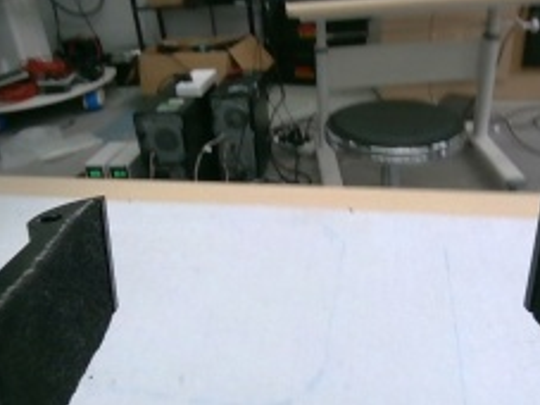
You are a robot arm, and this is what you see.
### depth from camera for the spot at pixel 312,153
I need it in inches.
roughly 81.6 in

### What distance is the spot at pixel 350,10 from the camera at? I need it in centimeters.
roughly 137.5 cm

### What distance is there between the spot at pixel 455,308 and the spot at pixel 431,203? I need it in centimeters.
roughly 15.5 cm

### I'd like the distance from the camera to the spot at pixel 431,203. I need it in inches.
roughly 17.9 in

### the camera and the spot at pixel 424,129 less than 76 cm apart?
no

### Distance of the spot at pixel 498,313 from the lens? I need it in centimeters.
roughly 31.0 cm

